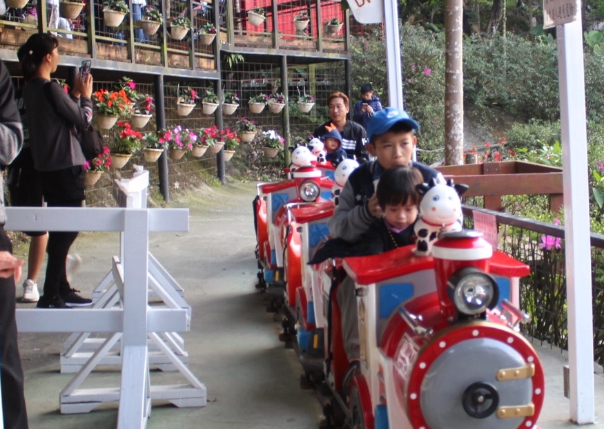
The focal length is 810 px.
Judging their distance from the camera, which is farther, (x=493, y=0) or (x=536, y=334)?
(x=493, y=0)

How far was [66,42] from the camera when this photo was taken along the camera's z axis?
965 cm

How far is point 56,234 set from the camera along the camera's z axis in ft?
18.1

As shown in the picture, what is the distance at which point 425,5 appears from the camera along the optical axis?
1164 inches

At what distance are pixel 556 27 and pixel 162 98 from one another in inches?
368

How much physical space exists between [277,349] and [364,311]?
250 cm

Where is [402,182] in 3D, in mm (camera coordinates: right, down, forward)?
(400, -128, 3244)

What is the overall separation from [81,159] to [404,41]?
18378mm

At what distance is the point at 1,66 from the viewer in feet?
10.9

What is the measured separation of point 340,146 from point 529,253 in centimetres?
218

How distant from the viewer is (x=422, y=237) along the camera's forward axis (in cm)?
302

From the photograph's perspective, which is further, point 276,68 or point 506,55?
point 506,55

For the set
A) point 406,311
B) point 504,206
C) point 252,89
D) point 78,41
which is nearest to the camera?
point 406,311

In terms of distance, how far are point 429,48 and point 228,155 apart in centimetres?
922

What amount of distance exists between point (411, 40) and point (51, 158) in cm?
1841

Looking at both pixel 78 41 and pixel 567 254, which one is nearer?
pixel 567 254

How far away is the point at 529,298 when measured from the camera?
5.96m

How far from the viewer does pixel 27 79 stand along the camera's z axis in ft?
17.3

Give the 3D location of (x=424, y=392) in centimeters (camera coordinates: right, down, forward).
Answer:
(40, 57, 266)

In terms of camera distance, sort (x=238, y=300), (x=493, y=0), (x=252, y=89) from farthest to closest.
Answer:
(x=493, y=0) → (x=252, y=89) → (x=238, y=300)

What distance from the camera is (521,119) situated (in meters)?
25.7

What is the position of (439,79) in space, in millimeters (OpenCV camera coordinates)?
(3725, -3677, 21870)

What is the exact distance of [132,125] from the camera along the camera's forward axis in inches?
422
